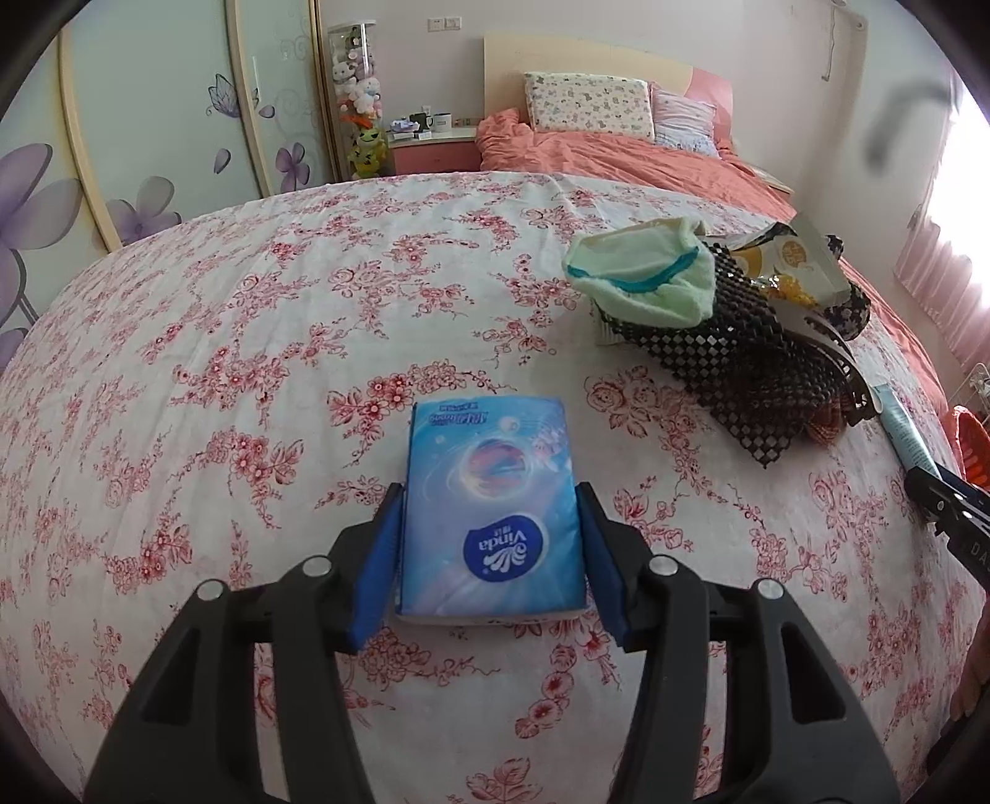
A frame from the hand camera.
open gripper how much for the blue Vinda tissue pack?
Approx. 4.9 centimeters.
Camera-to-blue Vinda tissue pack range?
Approx. 10.1 centimeters.
